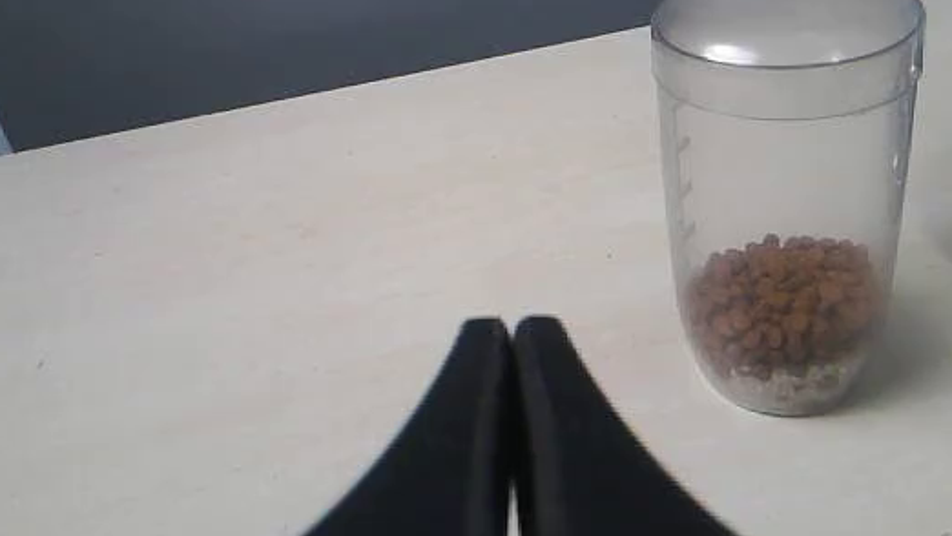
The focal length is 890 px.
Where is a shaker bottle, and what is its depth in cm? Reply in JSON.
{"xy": [790, 115], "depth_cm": 27.8}
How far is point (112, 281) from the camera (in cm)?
49.3
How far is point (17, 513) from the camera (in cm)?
35.9
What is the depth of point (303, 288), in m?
0.464
